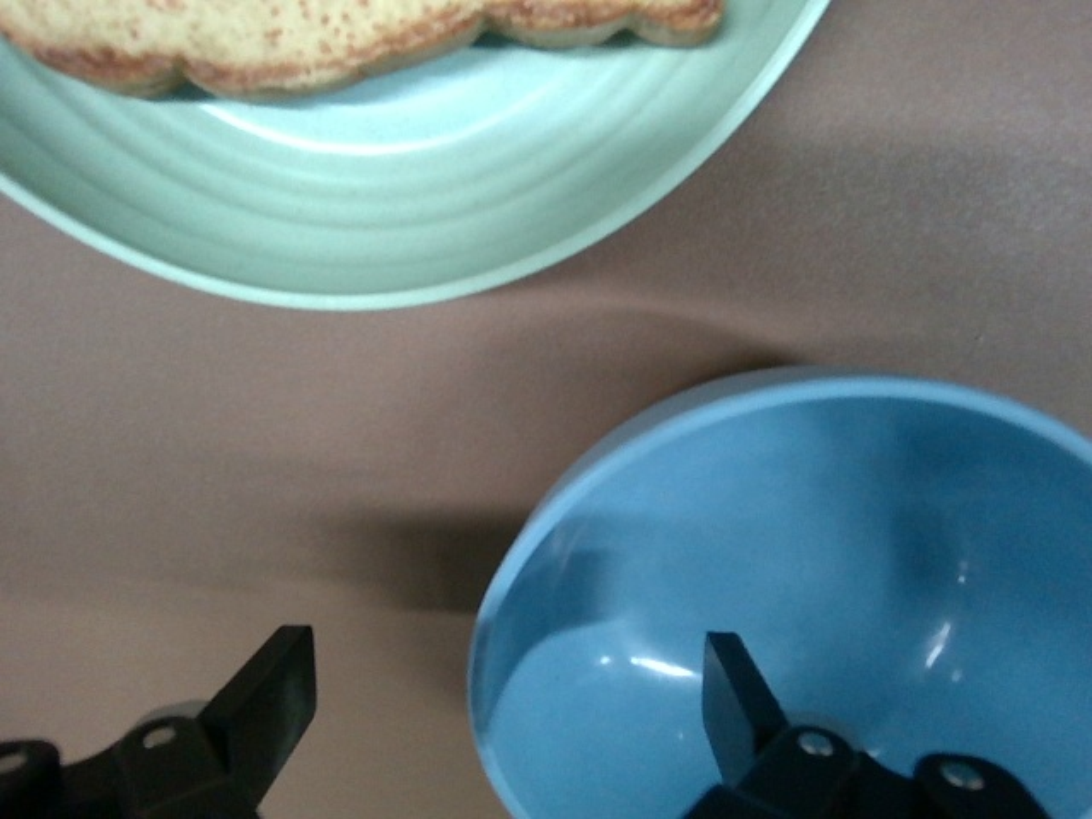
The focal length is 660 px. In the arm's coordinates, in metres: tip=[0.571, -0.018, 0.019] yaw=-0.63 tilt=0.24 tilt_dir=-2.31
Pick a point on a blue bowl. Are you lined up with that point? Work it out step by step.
Blue bowl: at (884, 529)
Spot straight below the gripper: (509, 666)
Error right in the image ≈ 0.093 m
Error up in the image ≈ 0.032 m
Image right, in the arm's axes = (cos(yaw), sin(yaw)) = (cos(-0.63), sin(-0.63)) = (0.808, -0.589)
Image up, in the arm's axes = (-sin(yaw), cos(yaw)) = (0.589, 0.808)
Move = error right × image right + error up × image up = 0.093 × (0.808, -0.589) + 0.032 × (0.589, 0.808) = (0.094, -0.029) m
New position = tip + move = (0.571, -0.018) + (0.094, -0.029) = (0.665, -0.047) m
Length of the move = √(0.094² + (-0.029)²) = 0.098 m
Lined up (within 0.02 m)? 0.098 ≥ 0.02, so no
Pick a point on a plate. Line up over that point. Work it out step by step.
Plate: at (437, 180)
Spot straight below the gripper: (509, 666)
Error right in the image ≈ -0.011 m
Error up in the image ≈ 0.114 m
Image right, in the arm's axes = (cos(yaw), sin(yaw)) = (cos(-0.63), sin(-0.63)) = (0.808, -0.589)
Image up, in the arm's axes = (-sin(yaw), cos(yaw)) = (0.589, 0.808)
Move = error right × image right + error up × image up = -0.011 × (0.808, -0.589) + 0.114 × (0.589, 0.808) = (0.058, 0.099) m
New position = tip + move = (0.571, -0.018) + (0.058, 0.099) = (0.629, 0.081) m
Length of the move = √(0.058² + 0.099²) = 0.115 m
Lined up before moving (within 0.02 m)? 0.115 ≥ 0.02, so no
